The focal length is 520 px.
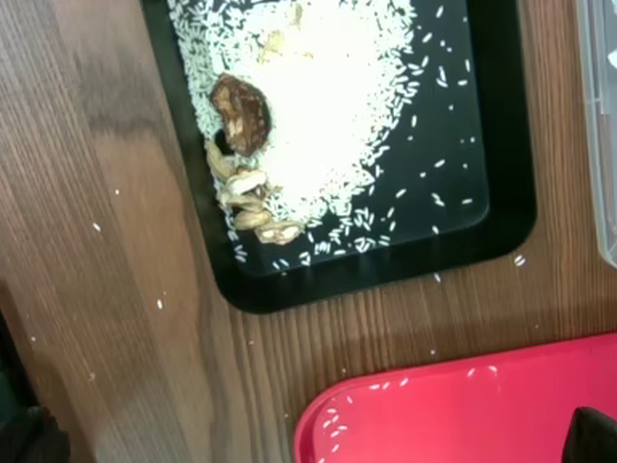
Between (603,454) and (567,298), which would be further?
(567,298)

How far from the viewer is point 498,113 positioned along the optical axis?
1.050ft

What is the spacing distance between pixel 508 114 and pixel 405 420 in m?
0.218

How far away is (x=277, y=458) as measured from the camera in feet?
1.199

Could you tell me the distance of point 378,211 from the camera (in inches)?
13.07

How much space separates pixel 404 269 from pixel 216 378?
14.5 centimetres

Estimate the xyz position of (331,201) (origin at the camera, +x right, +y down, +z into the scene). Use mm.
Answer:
(14, -18, 327)

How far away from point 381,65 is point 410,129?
42 mm

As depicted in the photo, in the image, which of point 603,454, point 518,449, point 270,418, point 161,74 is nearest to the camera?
point 603,454

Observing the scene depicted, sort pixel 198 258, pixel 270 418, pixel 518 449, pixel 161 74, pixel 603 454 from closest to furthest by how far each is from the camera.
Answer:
pixel 603 454 → pixel 161 74 → pixel 198 258 → pixel 270 418 → pixel 518 449

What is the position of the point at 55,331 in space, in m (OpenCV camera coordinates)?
(-0.162, 0.064, 0.332)

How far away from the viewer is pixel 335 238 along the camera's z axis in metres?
0.332

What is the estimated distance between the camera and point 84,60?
11.90 inches

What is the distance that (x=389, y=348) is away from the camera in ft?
1.171

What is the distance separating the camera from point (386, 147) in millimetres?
324

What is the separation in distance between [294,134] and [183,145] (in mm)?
65

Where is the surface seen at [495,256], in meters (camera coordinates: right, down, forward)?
(0.117, 0.016, 0.325)

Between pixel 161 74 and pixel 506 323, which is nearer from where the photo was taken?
pixel 161 74

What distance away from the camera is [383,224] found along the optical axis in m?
0.334

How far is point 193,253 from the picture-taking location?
0.331 m

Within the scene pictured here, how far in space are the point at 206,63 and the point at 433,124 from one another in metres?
0.141

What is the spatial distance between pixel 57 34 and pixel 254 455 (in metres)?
0.296

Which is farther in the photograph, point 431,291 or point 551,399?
point 551,399
